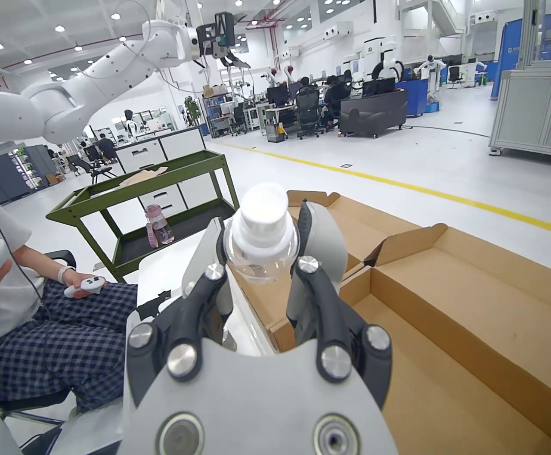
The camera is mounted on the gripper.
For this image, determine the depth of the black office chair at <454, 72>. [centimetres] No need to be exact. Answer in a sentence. From where the picture was taken, the black office chair at <454, 72> is about 537 centimeters away.
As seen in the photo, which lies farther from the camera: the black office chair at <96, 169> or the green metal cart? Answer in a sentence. In this photo, of the black office chair at <96, 169> and the green metal cart, the more distant one is the black office chair.
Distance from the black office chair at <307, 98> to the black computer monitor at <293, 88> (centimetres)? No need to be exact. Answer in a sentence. The black computer monitor at <293, 88> and the black office chair at <307, 98> are 61 centimeters apart.
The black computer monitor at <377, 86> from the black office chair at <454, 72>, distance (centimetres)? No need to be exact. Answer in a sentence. The Euclidean distance from the black computer monitor at <377, 86> to the black office chair at <454, 72> measures 459 centimeters.
